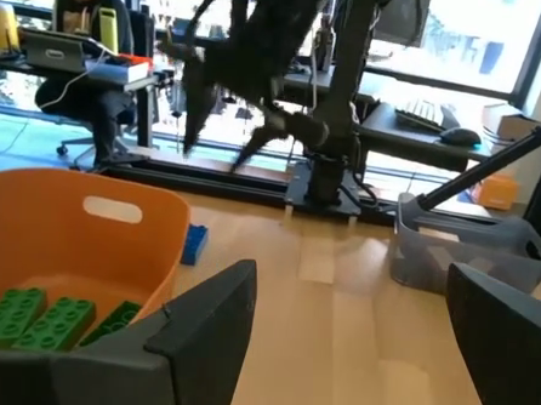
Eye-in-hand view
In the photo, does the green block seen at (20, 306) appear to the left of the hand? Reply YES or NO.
YES.

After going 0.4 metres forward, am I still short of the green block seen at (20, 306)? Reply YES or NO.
NO.

